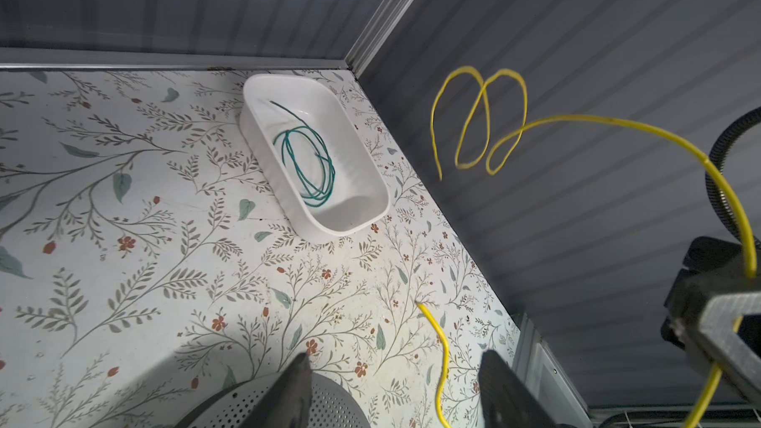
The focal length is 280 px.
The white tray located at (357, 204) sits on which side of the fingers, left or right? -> left
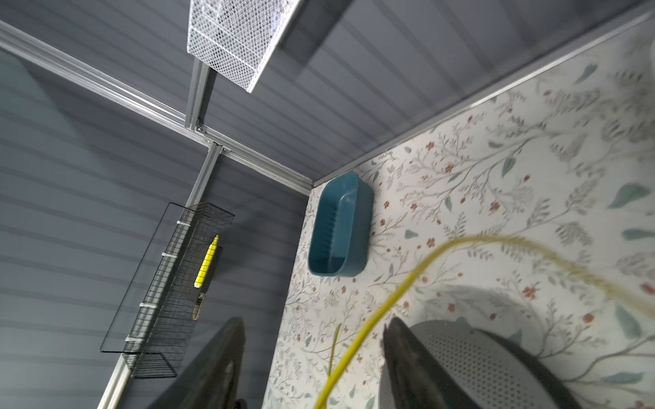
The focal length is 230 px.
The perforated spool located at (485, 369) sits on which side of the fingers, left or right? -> right
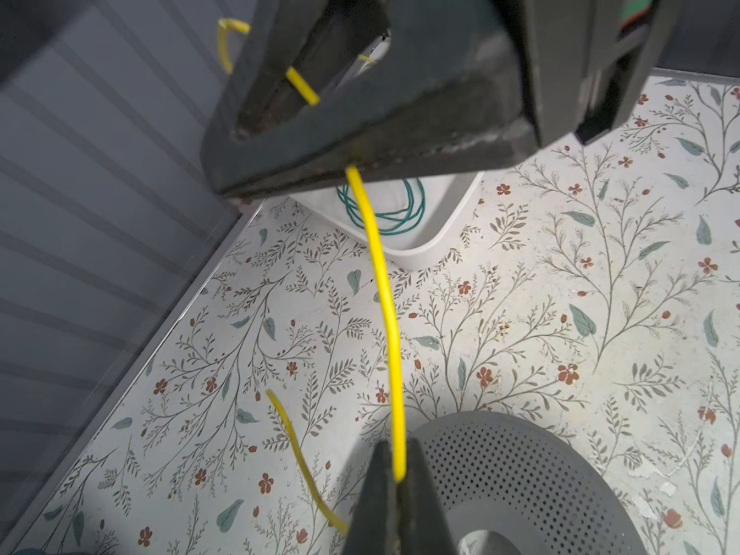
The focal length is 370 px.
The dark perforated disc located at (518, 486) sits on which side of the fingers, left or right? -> right
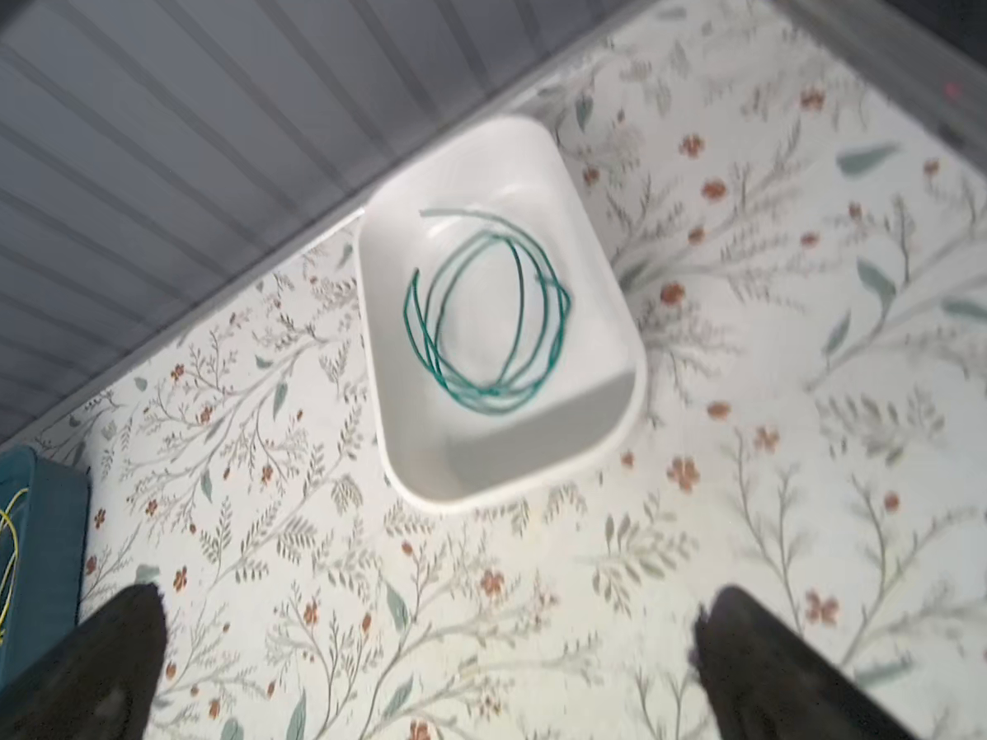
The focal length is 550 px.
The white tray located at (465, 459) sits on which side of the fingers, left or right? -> right
